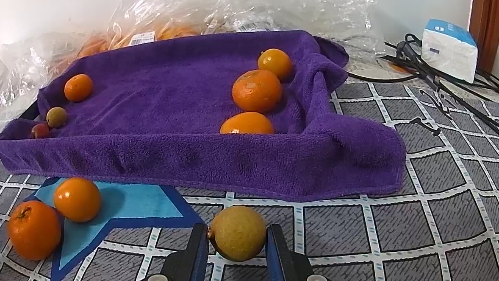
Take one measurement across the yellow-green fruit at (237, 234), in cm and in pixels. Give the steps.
Actual size ≈ 2.5 cm
Edge pixels: (237, 205), (237, 261)
Size in pixels = 261 − 205 = 56 px
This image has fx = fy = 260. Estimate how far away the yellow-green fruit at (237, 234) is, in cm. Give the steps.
Depth = focal length × actual size / size in pixels = 260 × 2.5 / 56 = 11.6 cm
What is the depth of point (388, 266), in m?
0.114
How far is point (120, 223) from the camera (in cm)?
15.8
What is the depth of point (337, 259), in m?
0.124
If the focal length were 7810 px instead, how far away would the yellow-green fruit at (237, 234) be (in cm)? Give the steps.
Depth = focal length × actual size / size in pixels = 7810 × 2.5 / 56 = 348.7 cm
